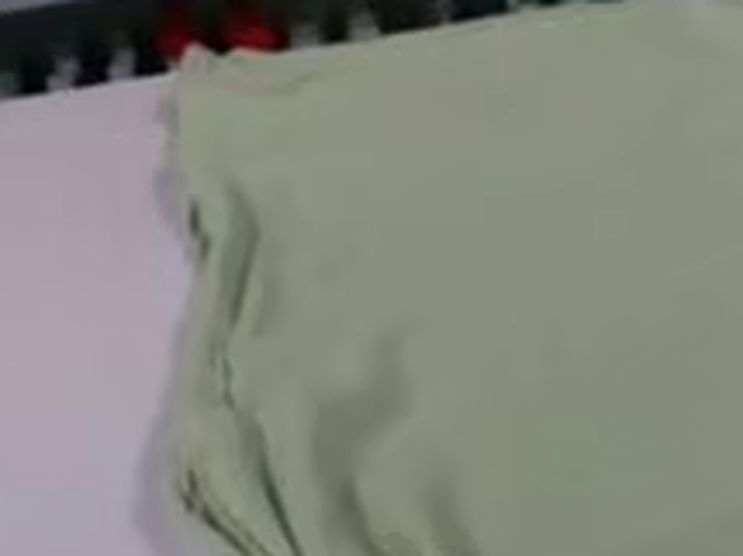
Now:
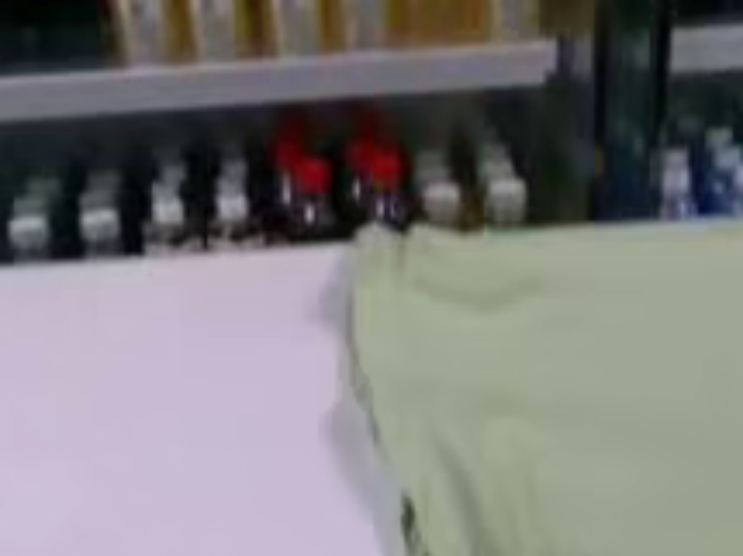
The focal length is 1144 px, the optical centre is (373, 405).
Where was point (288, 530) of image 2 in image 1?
[127, 255]
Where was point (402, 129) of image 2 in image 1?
[281, 8]
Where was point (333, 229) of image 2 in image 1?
hidden
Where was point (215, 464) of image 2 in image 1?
[76, 224]
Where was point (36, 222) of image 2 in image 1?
out of view
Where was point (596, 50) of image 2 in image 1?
out of view
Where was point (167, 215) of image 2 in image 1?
hidden
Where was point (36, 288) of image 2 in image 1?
out of view
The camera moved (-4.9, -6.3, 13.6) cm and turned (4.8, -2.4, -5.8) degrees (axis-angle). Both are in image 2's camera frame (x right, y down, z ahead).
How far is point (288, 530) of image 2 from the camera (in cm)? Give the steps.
Match in image 1: (127, 255)
Lens distortion: small
With the camera's turn undone = (127, 255) rotated by (-4.8, 2.4, 5.8) degrees = (190, 331)
Shift in y = 331 - 530 = -199 px
Pixels from centre = 331 - 405 = -74 px
Depth = (focal length × move down - pixels from centre × move ahead) / shift = (1144 × (-6.3) - (-74) × 13.6) / (-199) = (-7207.2 - (-1006.4)) / (-199) = -6200.8 / (-199) = 31.2 cm
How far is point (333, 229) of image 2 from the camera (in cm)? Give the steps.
Match in image 1: hidden, so can't triangulate
Depth ≈ 118.8 cm
